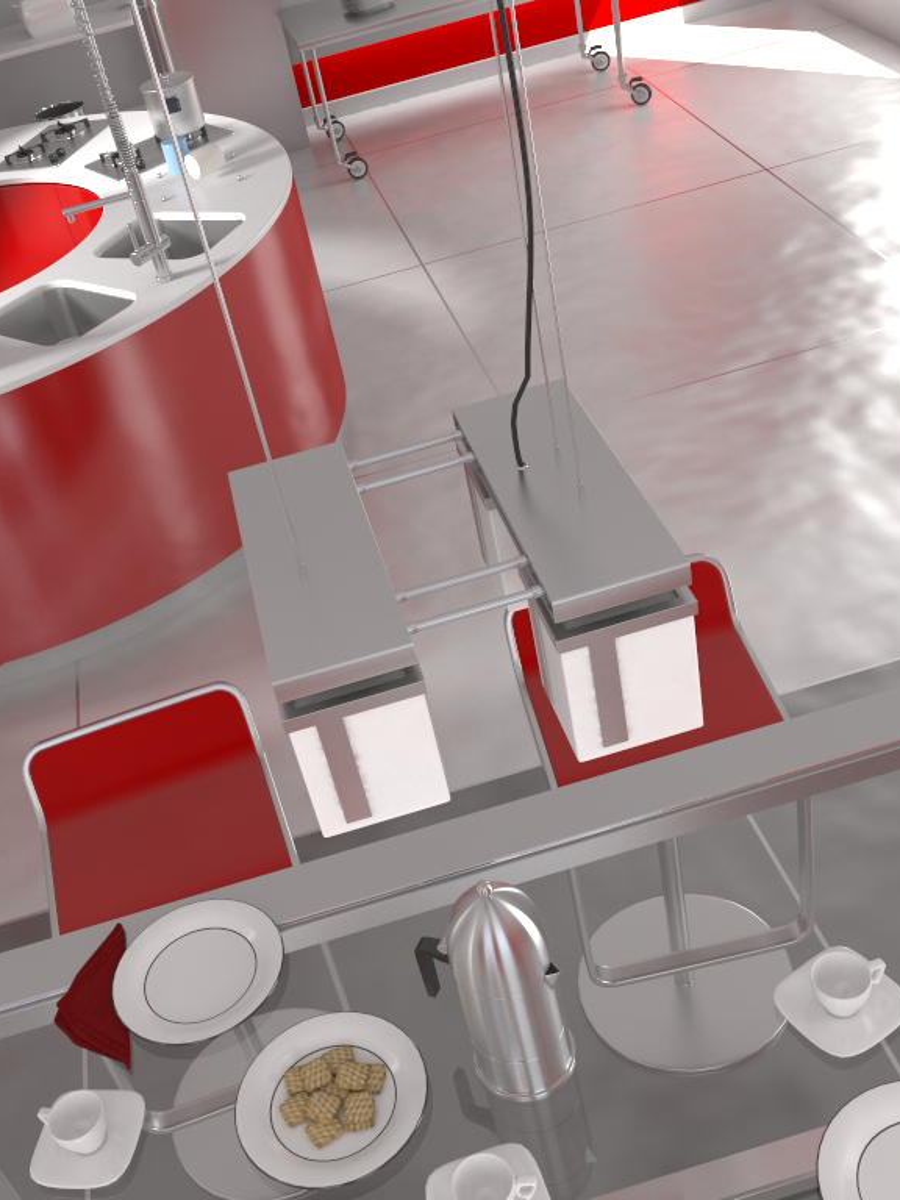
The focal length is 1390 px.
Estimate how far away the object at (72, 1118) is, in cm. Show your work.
Edges: (38, 1117), (106, 1117)
Real size ≈ 7.4 cm
Apparent size = 106 - 38 = 68 px
Depth = focal length · real size / apparent size = 1390 · 7.4 / 68 = 151.3 cm
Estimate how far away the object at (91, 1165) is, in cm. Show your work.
Edges: (38, 1139), (138, 1139)
Real size ≈ 11.1 cm
Apparent size = 138 - 38 = 100 px
Depth = focal length · real size / apparent size = 1390 · 11.1 / 100 = 154.3 cm
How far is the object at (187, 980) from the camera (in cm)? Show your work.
Edges: (115, 971), (279, 971)
Real size ≈ 20.1 cm
Apparent size = 279 - 115 = 164 px
Depth = focal length · real size / apparent size = 1390 · 20.1 / 164 = 170.4 cm
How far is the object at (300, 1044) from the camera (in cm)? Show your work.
Edges: (236, 1100), (425, 1100)
Real size ≈ 20.7 cm
Apparent size = 425 - 236 = 189 px
Depth = focal length · real size / apparent size = 1390 · 20.7 / 189 = 152.2 cm
